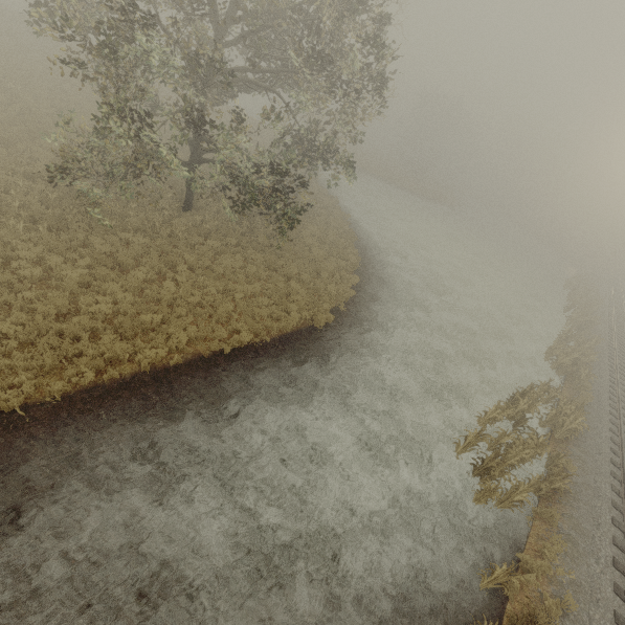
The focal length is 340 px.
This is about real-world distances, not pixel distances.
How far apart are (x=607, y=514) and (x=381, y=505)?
9303 millimetres

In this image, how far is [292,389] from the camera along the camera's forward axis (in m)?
11.9

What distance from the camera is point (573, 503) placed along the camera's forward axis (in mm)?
12141

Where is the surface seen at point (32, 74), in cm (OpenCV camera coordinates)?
(-1909, -1622, 2354)

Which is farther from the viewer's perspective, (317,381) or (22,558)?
(317,381)

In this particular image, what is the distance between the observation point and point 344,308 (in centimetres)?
1724

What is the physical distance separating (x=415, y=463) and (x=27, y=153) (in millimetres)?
22071

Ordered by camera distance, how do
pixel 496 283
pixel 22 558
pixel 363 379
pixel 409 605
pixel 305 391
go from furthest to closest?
pixel 496 283
pixel 363 379
pixel 305 391
pixel 409 605
pixel 22 558

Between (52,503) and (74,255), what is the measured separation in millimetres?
8468

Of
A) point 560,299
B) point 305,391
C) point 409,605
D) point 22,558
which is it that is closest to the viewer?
point 22,558

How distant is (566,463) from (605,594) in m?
5.20

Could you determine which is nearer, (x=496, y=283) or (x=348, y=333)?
(x=348, y=333)

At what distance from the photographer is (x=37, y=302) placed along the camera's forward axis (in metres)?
10.2

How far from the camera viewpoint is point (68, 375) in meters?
8.89

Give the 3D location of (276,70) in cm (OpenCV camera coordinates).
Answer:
(-153, -1043, 1472)

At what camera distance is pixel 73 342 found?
32.6ft

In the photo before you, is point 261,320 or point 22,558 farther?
point 261,320

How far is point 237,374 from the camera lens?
11441mm

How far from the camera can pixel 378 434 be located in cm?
1197

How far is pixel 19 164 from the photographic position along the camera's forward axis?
47.6ft
